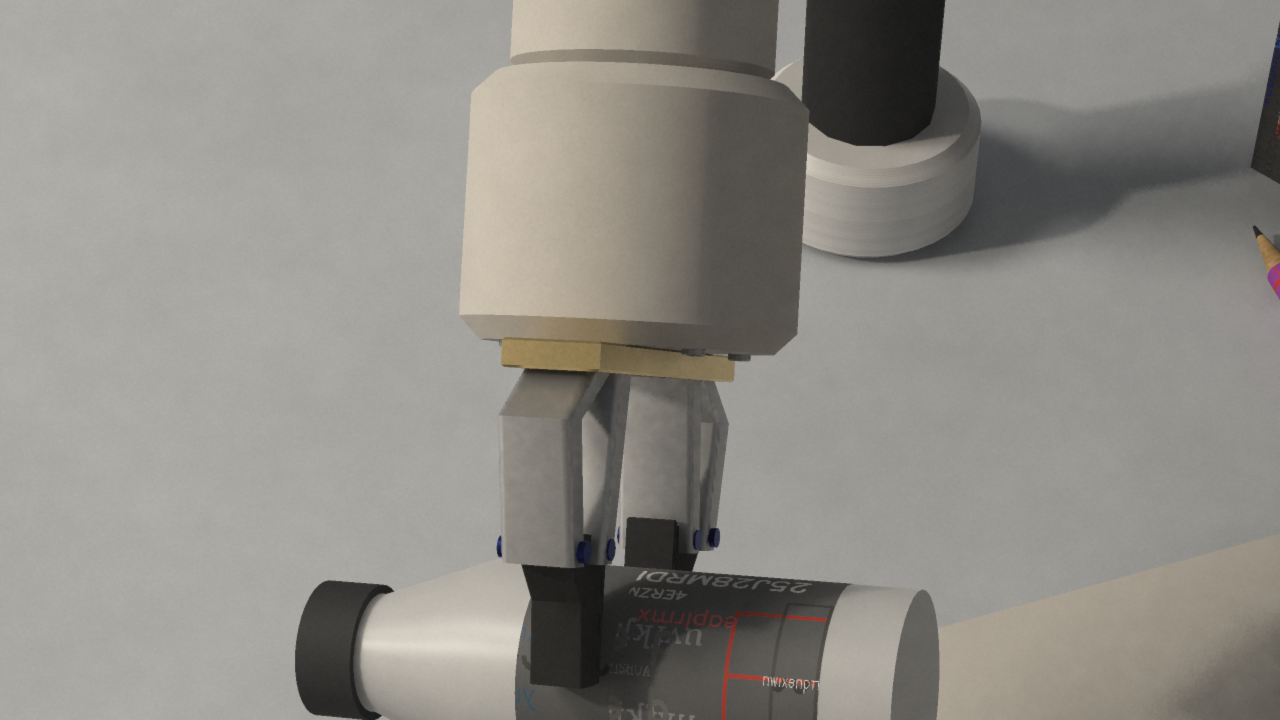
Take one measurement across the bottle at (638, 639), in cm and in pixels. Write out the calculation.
True size: about 13.8 cm
Edges: (296, 639), (938, 639)
Size in pixels = 938 - 296 = 642 px
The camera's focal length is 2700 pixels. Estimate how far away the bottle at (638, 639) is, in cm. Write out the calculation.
Depth = focal length * true size / size in pixels = 2700 * 13.8 / 642 = 58.0 cm
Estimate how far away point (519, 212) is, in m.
0.551
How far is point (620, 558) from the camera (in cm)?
73.4
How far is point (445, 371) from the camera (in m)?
0.789
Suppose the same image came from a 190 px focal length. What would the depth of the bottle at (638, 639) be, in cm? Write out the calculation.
Depth = focal length * true size / size in pixels = 190 * 13.8 / 642 = 4.1 cm
